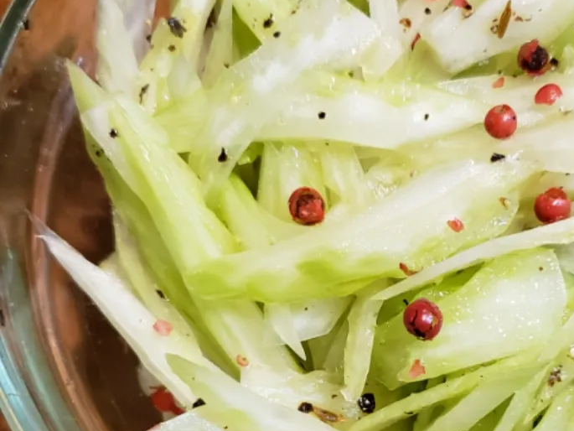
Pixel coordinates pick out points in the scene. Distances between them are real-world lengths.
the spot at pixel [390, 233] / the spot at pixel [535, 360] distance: 2.6 centimetres
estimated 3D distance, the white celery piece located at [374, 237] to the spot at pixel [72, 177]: 5.6 centimetres
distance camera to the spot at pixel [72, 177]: 19.9 centimetres
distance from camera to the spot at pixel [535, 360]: 17.2 centimetres
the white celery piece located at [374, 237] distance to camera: 17.1 centimetres
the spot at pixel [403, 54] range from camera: 18.4 centimetres
